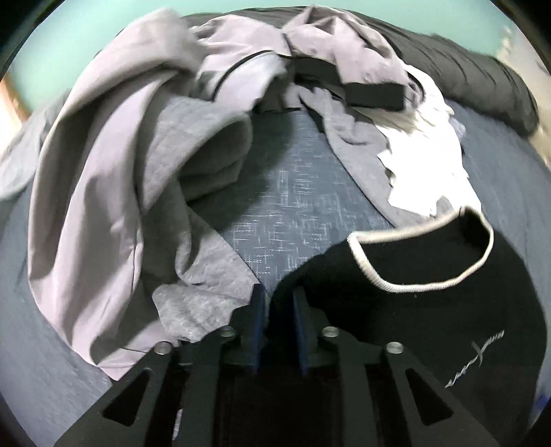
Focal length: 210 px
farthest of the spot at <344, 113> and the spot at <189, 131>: the spot at <344, 113>
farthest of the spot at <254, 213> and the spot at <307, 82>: the spot at <307, 82>
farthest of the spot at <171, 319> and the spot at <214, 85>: the spot at <214, 85>
